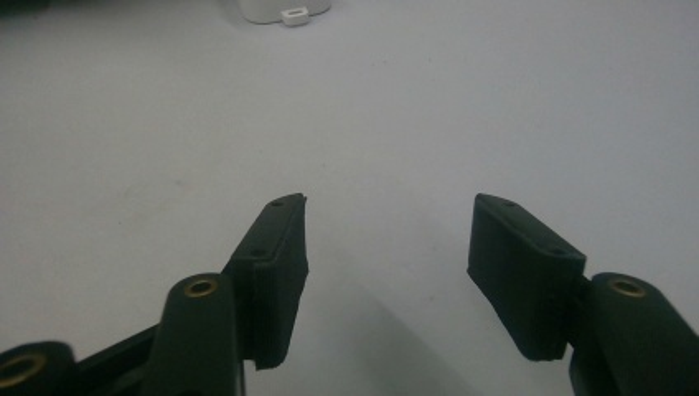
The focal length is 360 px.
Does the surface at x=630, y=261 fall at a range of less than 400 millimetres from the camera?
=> yes
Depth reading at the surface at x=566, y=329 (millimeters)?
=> 71 millimetres
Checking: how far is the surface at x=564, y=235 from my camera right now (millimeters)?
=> 158 millimetres
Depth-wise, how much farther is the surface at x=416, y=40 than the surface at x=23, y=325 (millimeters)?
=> 122 millimetres
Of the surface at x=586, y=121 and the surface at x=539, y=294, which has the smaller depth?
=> the surface at x=539, y=294
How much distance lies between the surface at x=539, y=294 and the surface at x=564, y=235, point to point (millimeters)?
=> 105 millimetres
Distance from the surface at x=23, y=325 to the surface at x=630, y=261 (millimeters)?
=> 239 millimetres
